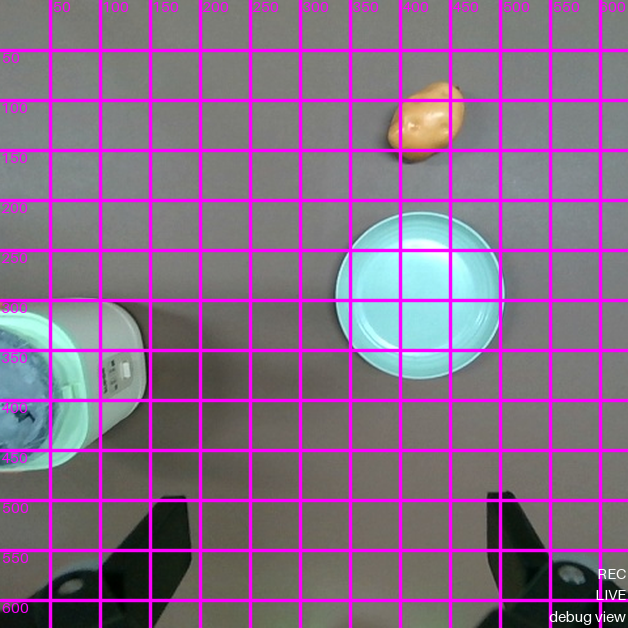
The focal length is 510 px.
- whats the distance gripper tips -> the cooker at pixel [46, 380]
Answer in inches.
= 17.4
